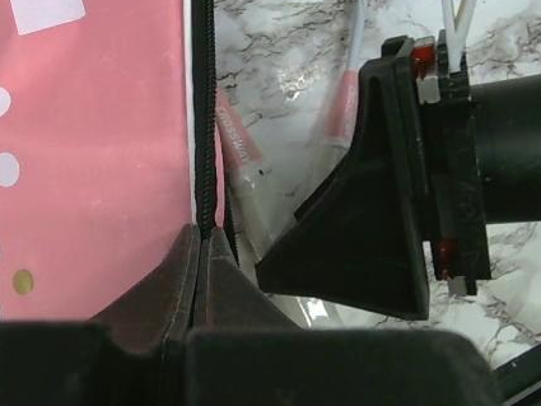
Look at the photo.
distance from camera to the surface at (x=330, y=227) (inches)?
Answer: Looks like 8.2 inches.
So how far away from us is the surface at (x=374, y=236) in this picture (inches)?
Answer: Roughly 7.9 inches from the viewpoint.
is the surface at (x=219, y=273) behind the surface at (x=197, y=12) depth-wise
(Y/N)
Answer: N
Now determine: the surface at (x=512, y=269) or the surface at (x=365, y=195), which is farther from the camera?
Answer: the surface at (x=512, y=269)
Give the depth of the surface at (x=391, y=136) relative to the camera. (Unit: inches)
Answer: That's 6.9 inches.
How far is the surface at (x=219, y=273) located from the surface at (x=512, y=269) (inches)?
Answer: I'd say 12.1 inches.
